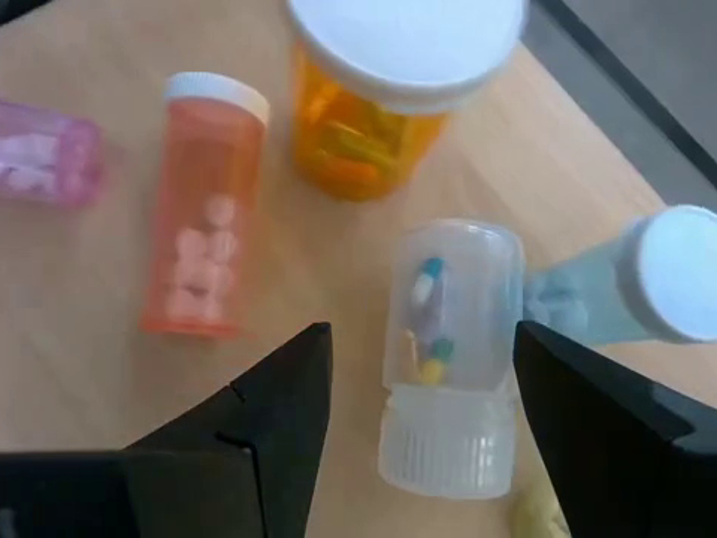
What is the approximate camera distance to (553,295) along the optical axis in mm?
122

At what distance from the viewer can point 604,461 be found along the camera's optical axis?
72mm

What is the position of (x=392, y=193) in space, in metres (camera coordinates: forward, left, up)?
(0.146, -0.010, 0.023)

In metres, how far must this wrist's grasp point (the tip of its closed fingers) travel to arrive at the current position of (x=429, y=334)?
0.008

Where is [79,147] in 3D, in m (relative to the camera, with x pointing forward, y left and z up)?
(0.128, 0.072, 0.031)

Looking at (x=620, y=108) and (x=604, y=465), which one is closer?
(x=604, y=465)

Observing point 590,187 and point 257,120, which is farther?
point 590,187

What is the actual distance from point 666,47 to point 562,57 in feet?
1.178

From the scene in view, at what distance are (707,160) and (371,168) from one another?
158.8 cm

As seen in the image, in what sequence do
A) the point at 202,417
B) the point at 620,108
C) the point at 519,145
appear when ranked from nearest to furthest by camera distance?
the point at 202,417 < the point at 519,145 < the point at 620,108

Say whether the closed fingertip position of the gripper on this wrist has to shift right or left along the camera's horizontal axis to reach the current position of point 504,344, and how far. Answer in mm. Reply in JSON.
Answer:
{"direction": "right", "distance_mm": 18}

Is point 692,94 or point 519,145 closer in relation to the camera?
point 519,145

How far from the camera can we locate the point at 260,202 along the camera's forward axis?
0.140 metres

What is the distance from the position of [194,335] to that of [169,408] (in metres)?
0.019

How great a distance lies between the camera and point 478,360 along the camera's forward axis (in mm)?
115

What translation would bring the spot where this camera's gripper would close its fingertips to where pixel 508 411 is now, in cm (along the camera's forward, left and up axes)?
(1.0, -2.0, -1.8)

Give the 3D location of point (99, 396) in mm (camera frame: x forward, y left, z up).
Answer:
(125, 64, -32)

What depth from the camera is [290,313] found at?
13.6 centimetres

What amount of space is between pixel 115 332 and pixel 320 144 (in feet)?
0.236

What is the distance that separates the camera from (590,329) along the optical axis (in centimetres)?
11.3

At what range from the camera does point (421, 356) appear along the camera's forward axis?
0.117m

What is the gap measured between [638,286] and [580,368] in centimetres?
2.1

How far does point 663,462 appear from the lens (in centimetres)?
5.9

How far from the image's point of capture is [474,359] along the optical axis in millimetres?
115

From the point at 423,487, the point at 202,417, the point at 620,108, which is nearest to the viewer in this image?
the point at 202,417

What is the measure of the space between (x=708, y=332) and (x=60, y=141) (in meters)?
0.153

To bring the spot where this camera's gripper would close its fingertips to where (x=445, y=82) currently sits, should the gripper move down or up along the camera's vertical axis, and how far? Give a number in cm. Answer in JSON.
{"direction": "up", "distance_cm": 4.9}
